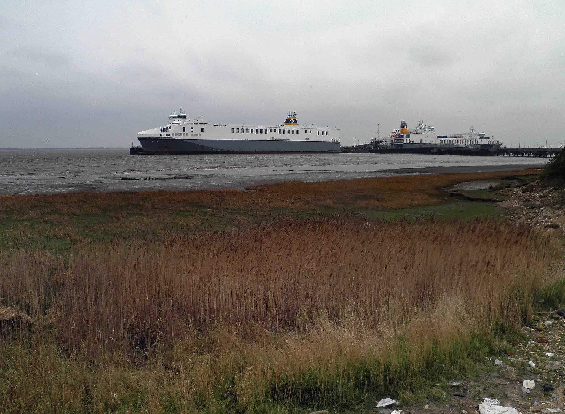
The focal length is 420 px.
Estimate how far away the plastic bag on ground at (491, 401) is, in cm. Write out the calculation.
Opposite edges: (483, 401), (500, 402)
Real size ≈ 13.2 cm
Apparent size = √((500 − 483)² + (402 − 401)²) = 17 px
Depth = focal length × real size / apparent size = 420 × 13.2 / 17 = 326.1 cm
